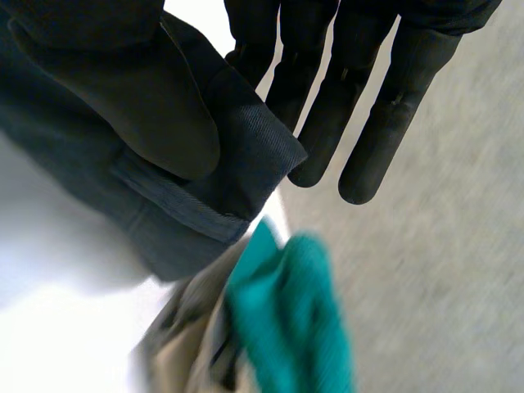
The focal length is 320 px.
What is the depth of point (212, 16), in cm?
50.3
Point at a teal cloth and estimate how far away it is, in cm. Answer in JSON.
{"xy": [286, 321], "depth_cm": 22.8}
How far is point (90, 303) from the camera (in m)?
0.225
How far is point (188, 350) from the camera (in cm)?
24.1
